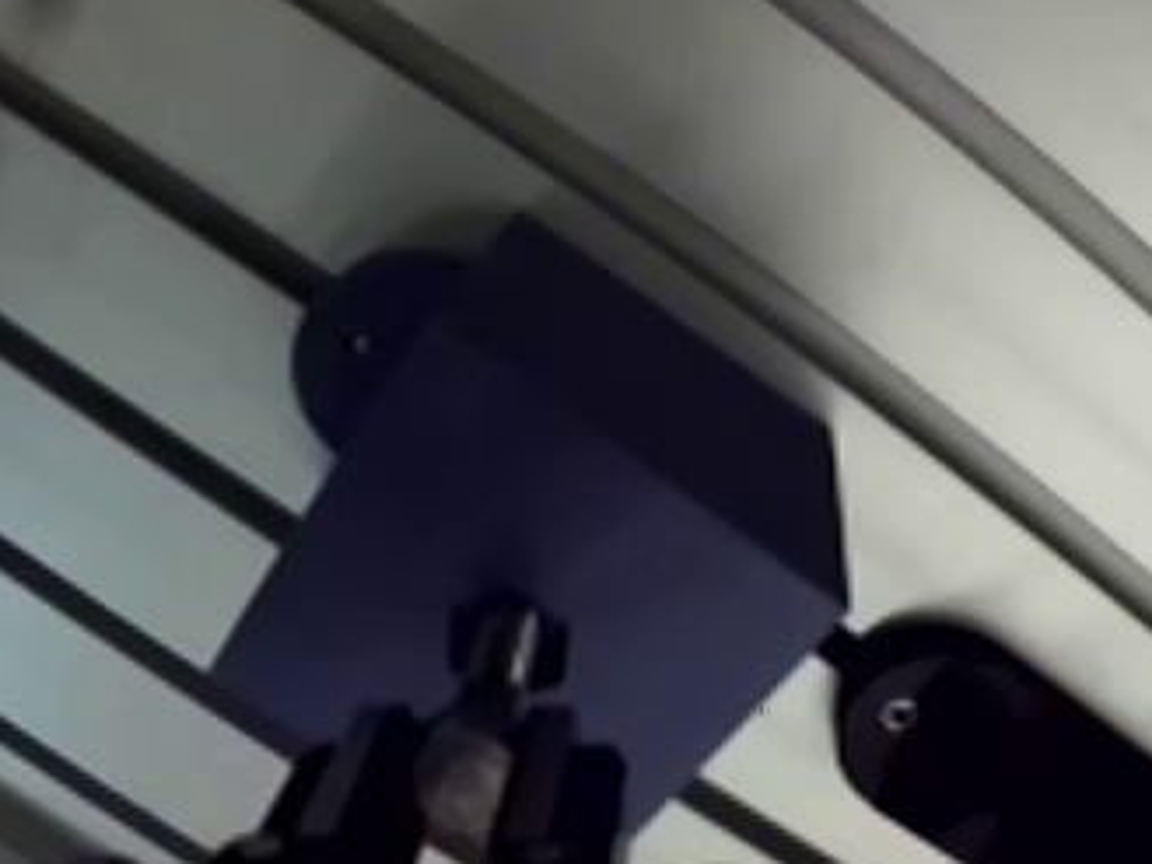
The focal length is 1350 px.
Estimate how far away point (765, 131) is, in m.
0.230
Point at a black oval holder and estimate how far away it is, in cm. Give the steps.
Pixel: (1017, 781)
Edges: (956, 859), (1068, 690)
Size in pixels = √((1068 − 956)² + (859 − 690)²) = 203 px
Physical size ≈ 4.6 cm
Distance = focal length × physical size / size in pixels = 1350 × 4.6 / 203 = 30.6 cm
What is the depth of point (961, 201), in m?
0.235
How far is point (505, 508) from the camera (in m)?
0.193
